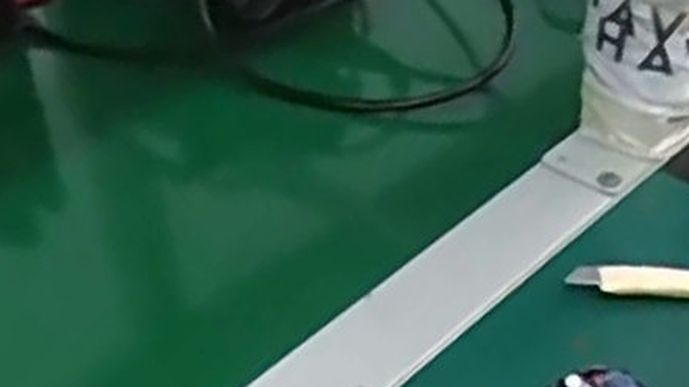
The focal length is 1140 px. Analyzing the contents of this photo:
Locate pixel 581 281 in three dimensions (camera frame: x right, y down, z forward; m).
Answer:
(0.092, 0.034, 0.435)

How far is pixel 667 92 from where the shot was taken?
0.479 m

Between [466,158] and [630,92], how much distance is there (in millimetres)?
238

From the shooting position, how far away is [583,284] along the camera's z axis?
1.427 ft

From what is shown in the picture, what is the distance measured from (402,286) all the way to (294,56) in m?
0.238

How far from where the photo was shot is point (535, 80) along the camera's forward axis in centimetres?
68.3

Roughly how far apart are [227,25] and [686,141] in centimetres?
24.7

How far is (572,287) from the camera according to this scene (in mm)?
435

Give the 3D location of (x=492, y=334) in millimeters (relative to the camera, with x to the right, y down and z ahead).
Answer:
(55, 53, 421)

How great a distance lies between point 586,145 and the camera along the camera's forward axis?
509mm

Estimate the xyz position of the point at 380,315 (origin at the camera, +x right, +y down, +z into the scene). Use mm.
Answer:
(14, 48, 442)

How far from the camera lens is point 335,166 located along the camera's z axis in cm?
74.4

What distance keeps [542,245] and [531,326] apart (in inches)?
2.46

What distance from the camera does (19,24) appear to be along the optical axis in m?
0.618

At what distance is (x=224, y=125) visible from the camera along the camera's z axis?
74.6 cm

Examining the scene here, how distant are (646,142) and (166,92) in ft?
1.164

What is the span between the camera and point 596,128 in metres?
0.514
